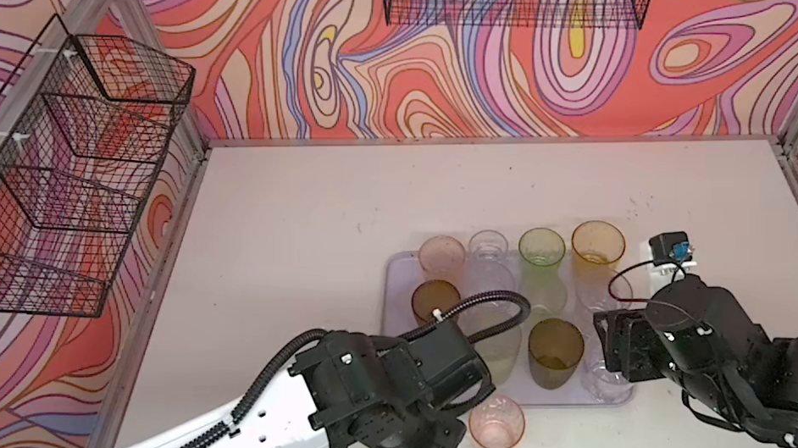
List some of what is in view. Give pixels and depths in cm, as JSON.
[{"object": "clear faceted cup back", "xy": [616, 389], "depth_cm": 85.4}, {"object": "small clear cup", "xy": [488, 249], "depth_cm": 103.0}, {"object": "yellow plastic cup", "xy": [595, 242], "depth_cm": 102.5}, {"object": "bright green cup", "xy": [541, 249], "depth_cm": 103.6}, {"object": "peach cup", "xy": [442, 257], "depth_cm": 101.3}]
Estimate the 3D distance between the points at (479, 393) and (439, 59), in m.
0.718
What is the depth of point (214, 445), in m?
0.440
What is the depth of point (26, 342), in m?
0.795
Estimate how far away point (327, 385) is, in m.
0.479
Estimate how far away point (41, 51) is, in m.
0.808
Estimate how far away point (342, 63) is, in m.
1.136
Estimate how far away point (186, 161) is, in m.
1.250
